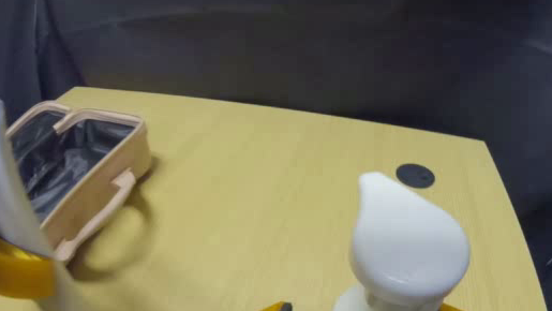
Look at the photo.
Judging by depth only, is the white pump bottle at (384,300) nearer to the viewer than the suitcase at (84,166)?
yes
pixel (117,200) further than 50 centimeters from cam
no
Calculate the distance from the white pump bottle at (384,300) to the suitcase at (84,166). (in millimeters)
Somewhere around 460 millimeters.
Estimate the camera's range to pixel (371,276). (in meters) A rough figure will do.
That's 0.08 meters.
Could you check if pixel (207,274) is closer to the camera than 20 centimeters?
no
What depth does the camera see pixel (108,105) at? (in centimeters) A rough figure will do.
I'd say 66 centimeters.
